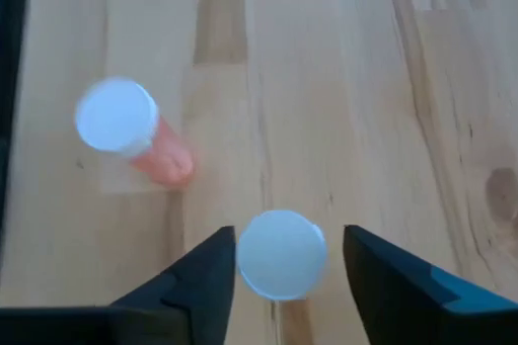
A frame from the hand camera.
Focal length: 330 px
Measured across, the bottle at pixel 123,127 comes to 2.1 cm.
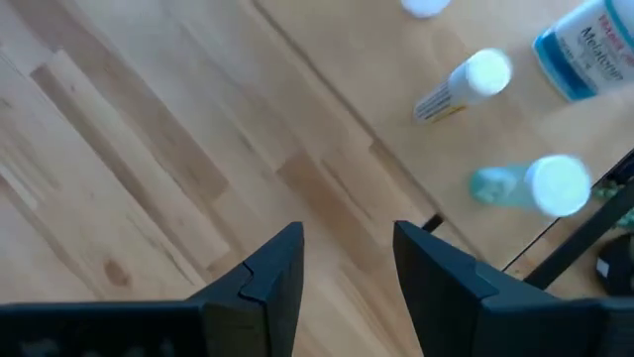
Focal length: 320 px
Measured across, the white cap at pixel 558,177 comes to 2.7 cm.
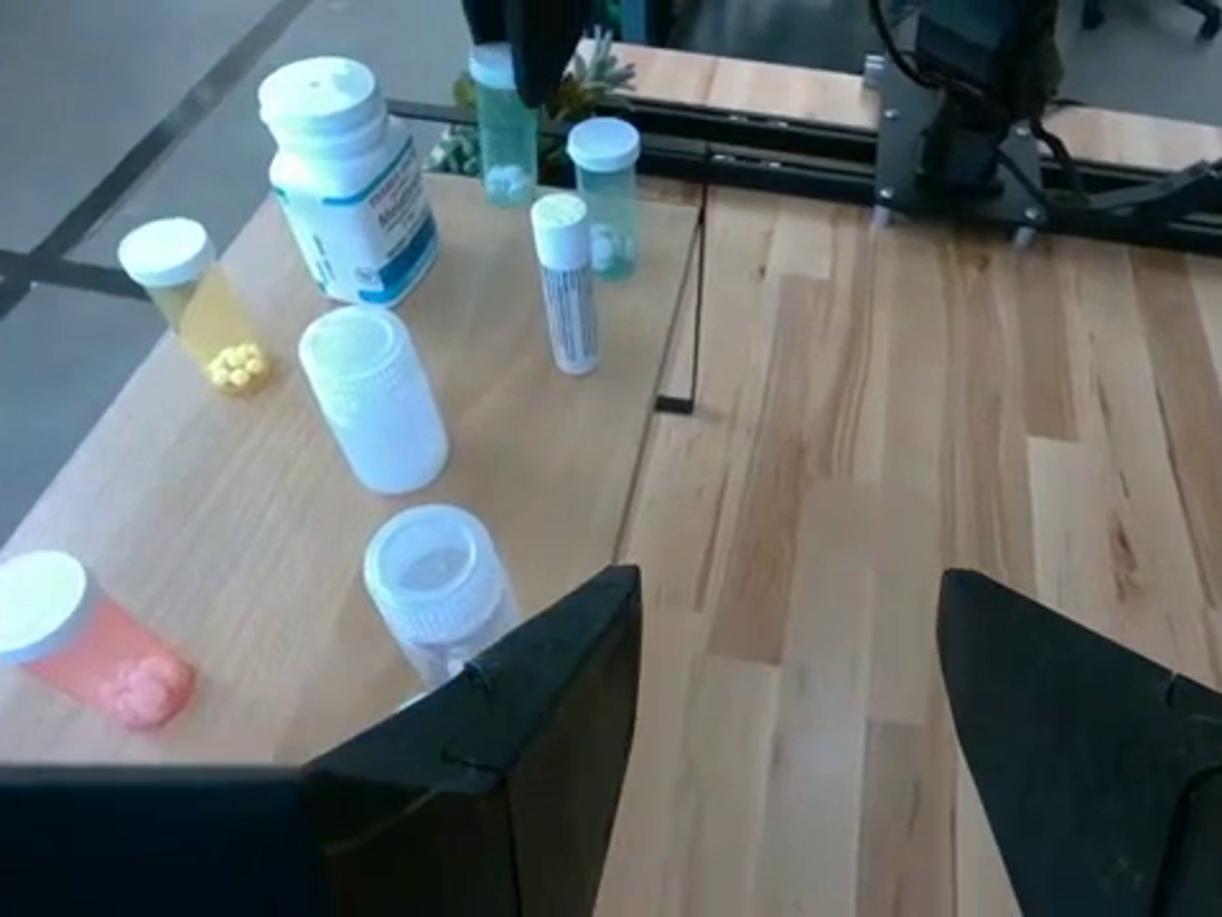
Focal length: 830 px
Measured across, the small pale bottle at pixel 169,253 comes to 2.6 cm.
